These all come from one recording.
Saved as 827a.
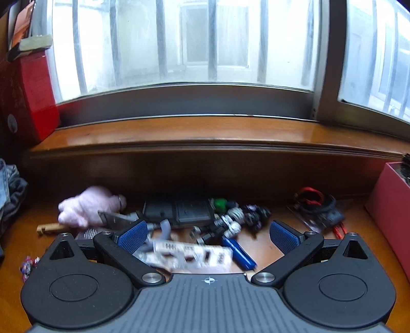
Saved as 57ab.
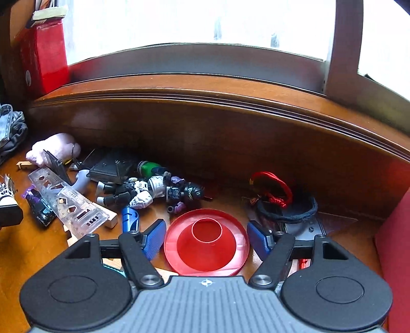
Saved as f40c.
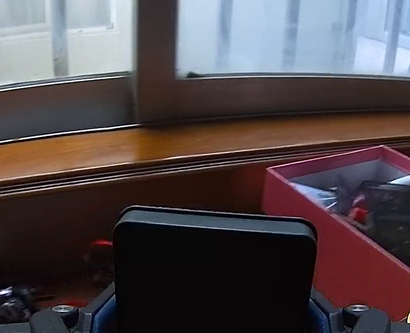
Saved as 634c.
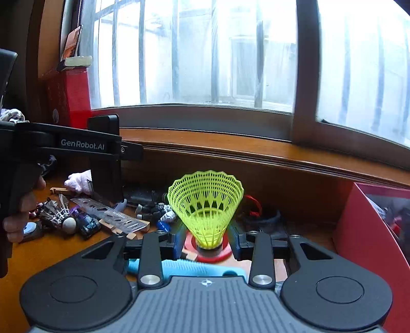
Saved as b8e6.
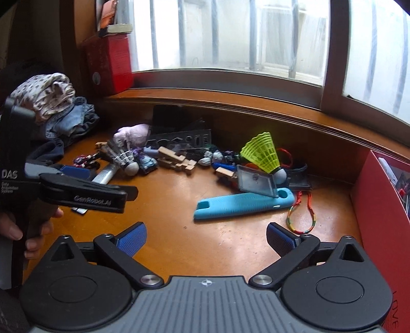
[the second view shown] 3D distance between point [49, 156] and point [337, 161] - 13.6 in
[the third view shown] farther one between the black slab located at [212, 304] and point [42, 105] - Point [42, 105]
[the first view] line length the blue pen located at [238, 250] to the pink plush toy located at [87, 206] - 8.3 in
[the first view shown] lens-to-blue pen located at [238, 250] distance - 8.2 in
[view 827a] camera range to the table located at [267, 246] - 8.9 in
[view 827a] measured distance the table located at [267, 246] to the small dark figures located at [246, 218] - 1.8 in
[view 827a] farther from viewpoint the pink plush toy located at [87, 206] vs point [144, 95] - Point [144, 95]
